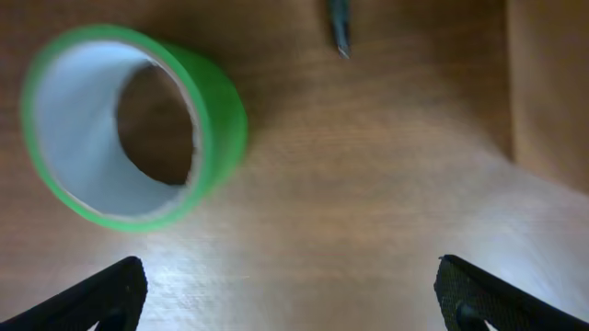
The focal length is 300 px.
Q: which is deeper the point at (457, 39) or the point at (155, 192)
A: point at (155, 192)
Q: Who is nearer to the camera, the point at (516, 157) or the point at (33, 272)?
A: point at (516, 157)
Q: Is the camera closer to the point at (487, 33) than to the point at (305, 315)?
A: yes
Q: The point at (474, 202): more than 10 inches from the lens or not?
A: no
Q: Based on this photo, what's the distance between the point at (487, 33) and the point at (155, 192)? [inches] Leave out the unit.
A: 8
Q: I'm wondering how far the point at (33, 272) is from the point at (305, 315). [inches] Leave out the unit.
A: 8
